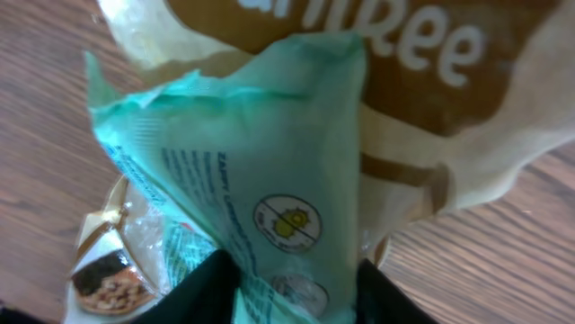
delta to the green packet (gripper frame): Left: 0.9 centimeters, then up: 5.2 centimeters, then back: 2.3 centimeters
